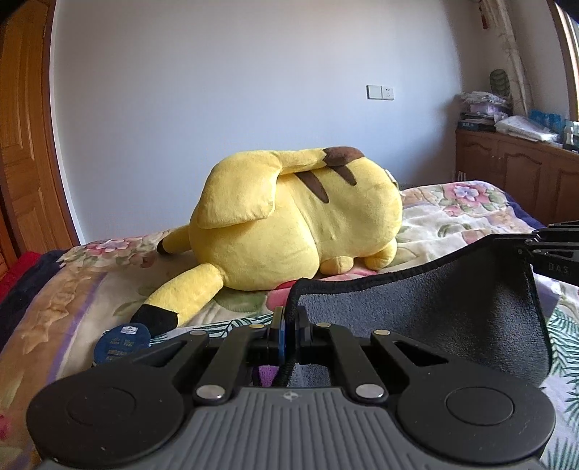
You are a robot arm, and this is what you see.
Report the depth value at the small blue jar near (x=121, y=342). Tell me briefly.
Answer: Around 220 mm.
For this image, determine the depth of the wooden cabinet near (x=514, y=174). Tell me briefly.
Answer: Around 1023 mm.
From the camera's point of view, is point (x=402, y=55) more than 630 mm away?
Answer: yep
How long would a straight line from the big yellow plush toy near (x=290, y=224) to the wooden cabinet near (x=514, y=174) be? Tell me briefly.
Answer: ~1379 mm
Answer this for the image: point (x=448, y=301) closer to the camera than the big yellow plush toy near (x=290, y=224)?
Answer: yep
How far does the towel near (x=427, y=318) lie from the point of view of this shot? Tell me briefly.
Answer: About 188 mm from the camera.
